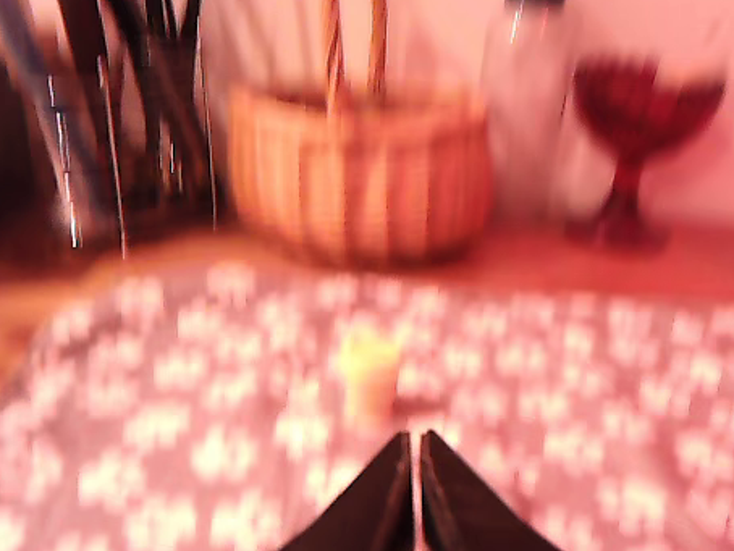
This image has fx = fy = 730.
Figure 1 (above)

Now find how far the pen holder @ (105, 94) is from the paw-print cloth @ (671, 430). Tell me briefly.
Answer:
Looks like 47.4 centimetres.
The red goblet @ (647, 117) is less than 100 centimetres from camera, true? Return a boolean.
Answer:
true
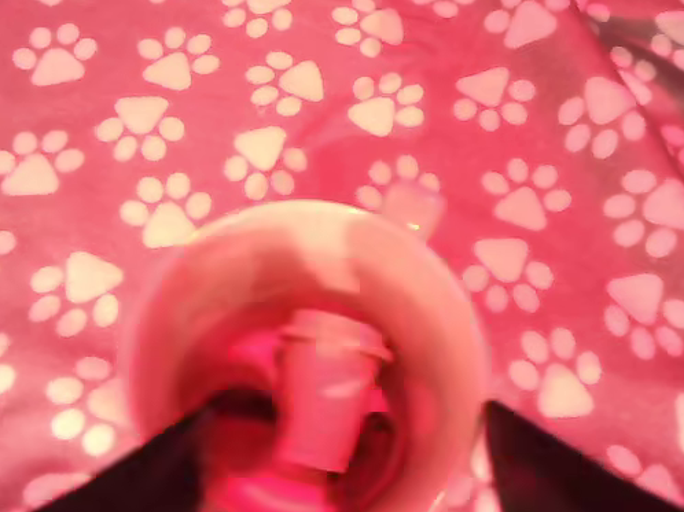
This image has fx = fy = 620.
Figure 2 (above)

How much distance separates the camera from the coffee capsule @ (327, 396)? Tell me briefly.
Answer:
Maybe 17.9 centimetres.
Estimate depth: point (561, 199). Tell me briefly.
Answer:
Somewhere near 25.0 centimetres.
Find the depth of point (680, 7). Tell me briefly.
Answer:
29.8 centimetres from the camera.
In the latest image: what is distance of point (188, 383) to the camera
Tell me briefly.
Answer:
That's 16.7 centimetres.
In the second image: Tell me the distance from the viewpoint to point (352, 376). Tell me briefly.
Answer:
Depth: 18.1 centimetres.
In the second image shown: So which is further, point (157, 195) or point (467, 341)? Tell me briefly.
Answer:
Farther: point (157, 195)
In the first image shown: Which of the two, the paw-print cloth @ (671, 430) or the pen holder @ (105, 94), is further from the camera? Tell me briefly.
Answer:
The farther one is the pen holder.
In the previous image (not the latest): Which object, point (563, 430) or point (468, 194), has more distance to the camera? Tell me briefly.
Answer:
My answer is point (468, 194).
